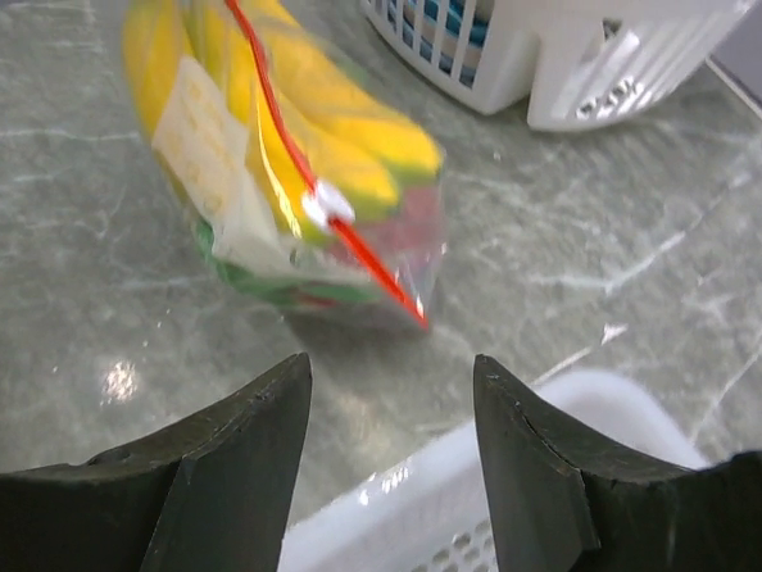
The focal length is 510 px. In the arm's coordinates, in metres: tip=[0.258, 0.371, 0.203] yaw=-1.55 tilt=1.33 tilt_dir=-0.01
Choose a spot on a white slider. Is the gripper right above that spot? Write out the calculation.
White slider: at (327, 204)
Where the gripper would land: (369, 464)
Error right in the picture ≈ -0.025 m
Error up in the picture ≈ 0.078 m
Picture right, in the arm's axes = (cos(yaw), sin(yaw)) = (cos(-1.55), sin(-1.55)) = (0.021, -1.000)
Picture up, in the arm's axes = (-sin(yaw), cos(yaw)) = (1.000, 0.021)
Move = error right · picture right + error up · picture up = -0.025 · (0.021, -1.000) + 0.078 · (1.000, 0.021) = (0.077, 0.027) m
Goal = tip + move = (0.258, 0.371) + (0.077, 0.027) = (0.335, 0.398) m
Distance to move = √(0.077² + 0.027²) = 0.082 m
Lined up (within 0.02 m)? 0.082 ≥ 0.02, so no
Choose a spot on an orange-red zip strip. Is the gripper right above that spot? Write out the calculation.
Orange-red zip strip: at (341, 227)
Where the gripper would land: (369, 464)
Error right in the picture ≈ -0.020 m
Error up in the picture ≈ 0.071 m
Picture right, in the arm's axes = (cos(yaw), sin(yaw)) = (cos(-1.55), sin(-1.55)) = (0.021, -1.000)
Picture up, in the arm's axes = (-sin(yaw), cos(yaw)) = (1.000, 0.021)
Move = error right · picture right + error up · picture up = -0.020 · (0.021, -1.000) + 0.071 · (1.000, 0.021) = (0.071, 0.021) m
Goal = tip + move = (0.258, 0.371) + (0.071, 0.021) = (0.329, 0.392) m
Distance to move = √(0.071² + 0.021²) = 0.074 m
Lined up (within 0.02 m)? 0.074 ≥ 0.02, so no
